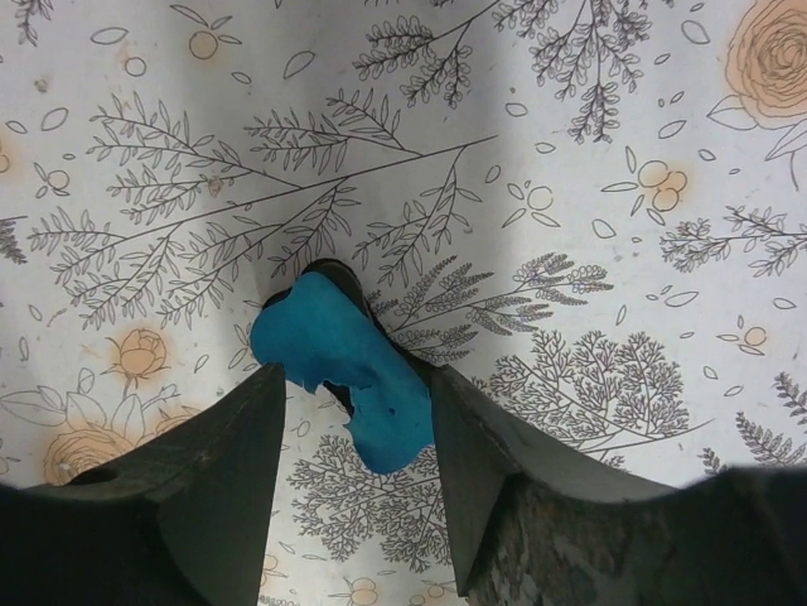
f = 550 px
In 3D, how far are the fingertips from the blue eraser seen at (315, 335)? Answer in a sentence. The blue eraser seen at (315, 335) lies roughly 2 centimeters from the fingertips.
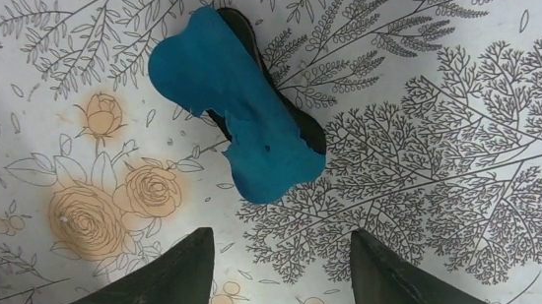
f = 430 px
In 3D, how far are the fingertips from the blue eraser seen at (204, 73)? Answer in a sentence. The blue eraser seen at (204, 73) lies roughly 6 centimeters from the fingertips.
